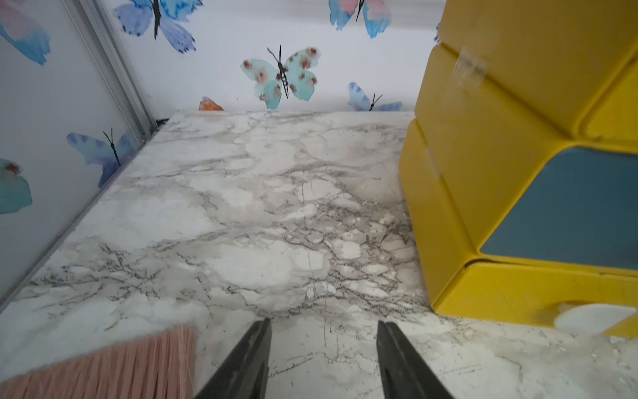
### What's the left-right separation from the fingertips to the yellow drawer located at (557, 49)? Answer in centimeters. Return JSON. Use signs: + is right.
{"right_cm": 10.1}

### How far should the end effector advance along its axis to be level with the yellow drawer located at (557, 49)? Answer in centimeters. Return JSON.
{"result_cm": 5.2}

